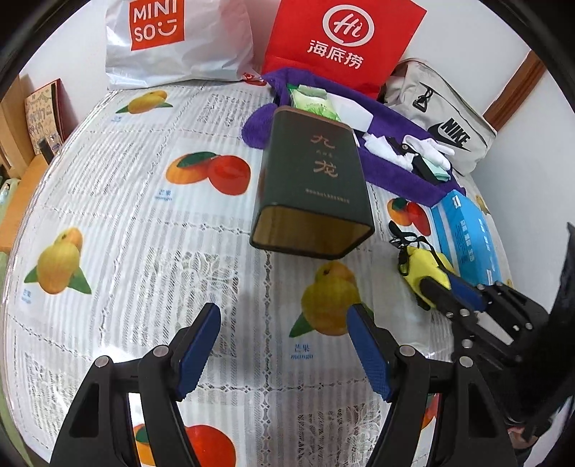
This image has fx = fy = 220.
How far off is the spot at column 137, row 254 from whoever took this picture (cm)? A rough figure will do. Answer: 15
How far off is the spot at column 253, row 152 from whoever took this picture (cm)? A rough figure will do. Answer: 22
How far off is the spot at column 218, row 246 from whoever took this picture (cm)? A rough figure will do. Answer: 17
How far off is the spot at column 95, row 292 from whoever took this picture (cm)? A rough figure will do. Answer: 12
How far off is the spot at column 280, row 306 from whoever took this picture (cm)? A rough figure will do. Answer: 16
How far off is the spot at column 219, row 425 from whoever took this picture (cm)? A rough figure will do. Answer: 11
